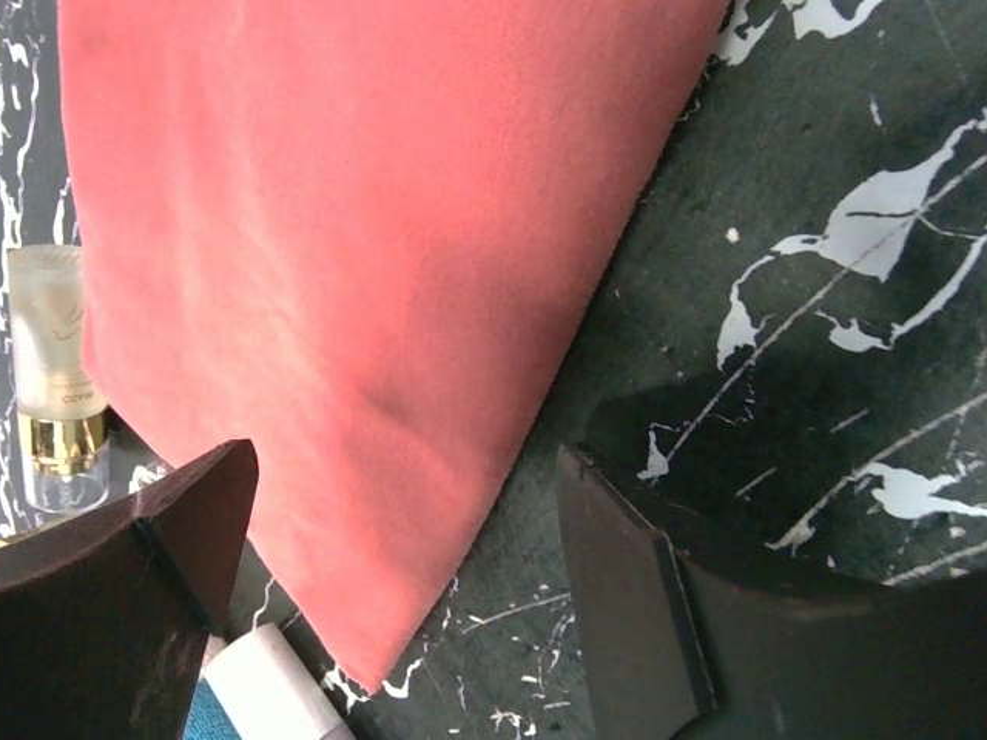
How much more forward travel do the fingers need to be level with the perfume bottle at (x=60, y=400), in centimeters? ~9.2 centimeters
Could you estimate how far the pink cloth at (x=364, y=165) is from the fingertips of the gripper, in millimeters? ~67 millimeters
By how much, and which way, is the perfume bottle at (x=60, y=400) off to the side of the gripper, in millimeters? 149 millimeters left
